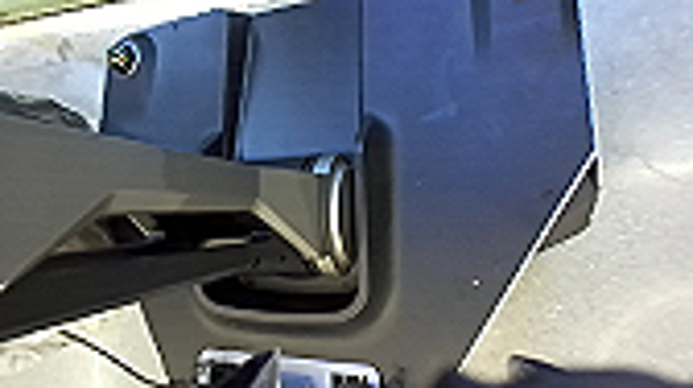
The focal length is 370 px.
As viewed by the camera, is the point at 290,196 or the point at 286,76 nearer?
the point at 290,196

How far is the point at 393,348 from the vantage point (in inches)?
14.85

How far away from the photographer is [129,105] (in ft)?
1.839

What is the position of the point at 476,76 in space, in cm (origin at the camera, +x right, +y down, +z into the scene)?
(13.9, -12.5, 39.6)

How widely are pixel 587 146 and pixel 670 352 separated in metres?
0.440

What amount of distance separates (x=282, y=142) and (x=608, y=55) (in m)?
0.547

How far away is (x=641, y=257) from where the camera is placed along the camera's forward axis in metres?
0.577

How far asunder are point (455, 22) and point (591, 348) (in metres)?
0.542

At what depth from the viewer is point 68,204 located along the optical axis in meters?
0.149

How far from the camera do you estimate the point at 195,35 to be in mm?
540

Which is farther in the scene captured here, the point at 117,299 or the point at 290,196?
the point at 290,196

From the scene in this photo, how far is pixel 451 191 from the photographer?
38.2 centimetres

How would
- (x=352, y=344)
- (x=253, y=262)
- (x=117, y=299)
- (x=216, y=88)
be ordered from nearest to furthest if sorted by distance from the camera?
(x=117, y=299), (x=253, y=262), (x=352, y=344), (x=216, y=88)

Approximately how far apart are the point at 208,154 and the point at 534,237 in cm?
40.4

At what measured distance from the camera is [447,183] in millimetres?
385

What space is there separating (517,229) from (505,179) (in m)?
0.050

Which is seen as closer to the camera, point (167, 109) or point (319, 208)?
point (319, 208)

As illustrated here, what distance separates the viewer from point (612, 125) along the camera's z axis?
0.596m

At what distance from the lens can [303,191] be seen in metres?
0.314

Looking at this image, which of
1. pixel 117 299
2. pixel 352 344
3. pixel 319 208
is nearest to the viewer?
pixel 117 299

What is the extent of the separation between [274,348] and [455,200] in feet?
0.863

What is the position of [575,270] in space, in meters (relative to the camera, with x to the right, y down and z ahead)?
(0.372, 0.124, 0.601)

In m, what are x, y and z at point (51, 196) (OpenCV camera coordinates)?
(-0.113, 0.001, 0.143)
